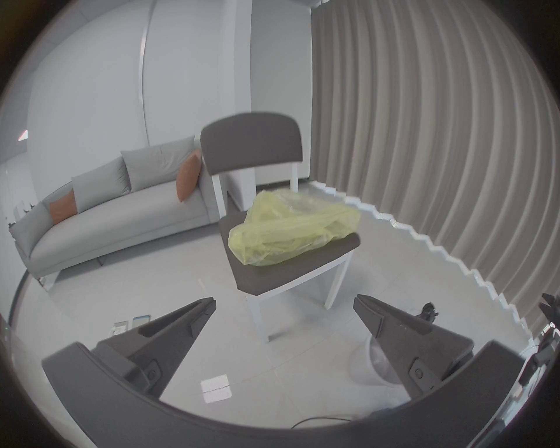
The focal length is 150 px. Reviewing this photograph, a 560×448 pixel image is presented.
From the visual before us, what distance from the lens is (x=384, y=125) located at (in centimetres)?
113.7

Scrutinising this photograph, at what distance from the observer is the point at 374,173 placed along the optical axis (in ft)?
4.70

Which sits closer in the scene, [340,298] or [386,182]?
[340,298]

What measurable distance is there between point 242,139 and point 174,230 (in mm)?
968

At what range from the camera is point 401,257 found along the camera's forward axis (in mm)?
910

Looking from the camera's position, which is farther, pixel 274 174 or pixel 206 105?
pixel 274 174

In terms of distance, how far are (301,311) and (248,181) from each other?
1.02 m

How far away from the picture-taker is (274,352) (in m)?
0.52

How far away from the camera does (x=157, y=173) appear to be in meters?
1.15

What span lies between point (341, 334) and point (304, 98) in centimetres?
249.7

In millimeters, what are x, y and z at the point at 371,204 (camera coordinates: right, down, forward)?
(1066, -239, 1606)

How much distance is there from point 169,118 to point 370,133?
211.1 centimetres

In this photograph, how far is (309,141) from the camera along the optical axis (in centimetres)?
205.5

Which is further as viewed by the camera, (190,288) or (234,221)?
(190,288)

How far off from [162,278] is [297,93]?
8.107 feet

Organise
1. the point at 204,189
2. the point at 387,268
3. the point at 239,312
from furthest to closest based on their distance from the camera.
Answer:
the point at 204,189, the point at 387,268, the point at 239,312

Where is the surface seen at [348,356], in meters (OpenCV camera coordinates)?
(0.285, 0.553, 0.474)

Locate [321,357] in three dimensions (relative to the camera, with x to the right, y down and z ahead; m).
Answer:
(0.170, 0.549, 0.488)

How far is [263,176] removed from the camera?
1.94m

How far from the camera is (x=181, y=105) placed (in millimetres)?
1136

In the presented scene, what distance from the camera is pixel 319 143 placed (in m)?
2.01

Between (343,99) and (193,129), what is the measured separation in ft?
5.69

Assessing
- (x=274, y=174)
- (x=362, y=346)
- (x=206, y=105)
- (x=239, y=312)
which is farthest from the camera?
(x=274, y=174)
